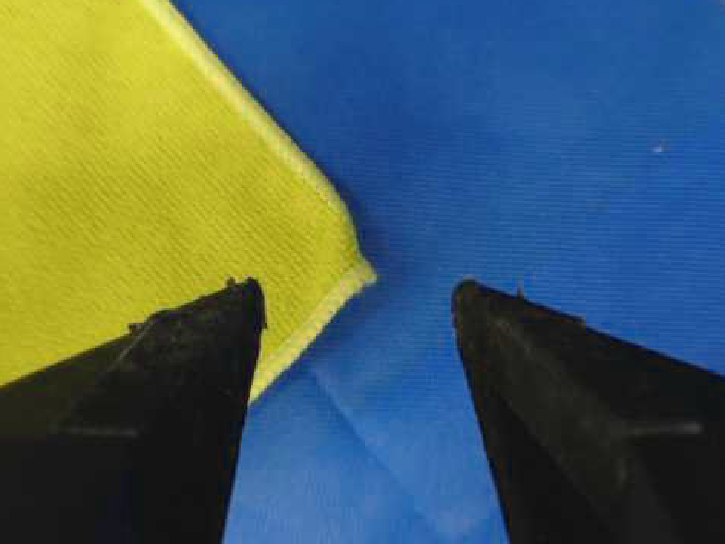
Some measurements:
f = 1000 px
[INFO] estimated depth of the point at (574, 34): 286 mm
[INFO] the point at (360, 278) depth (from camera): 263 mm
[INFO] distance from camera to the point at (316, 123): 274 mm
[INFO] viewer distance to the point at (13, 146): 265 mm
[INFO] the point at (238, 500) camera depth: 259 mm
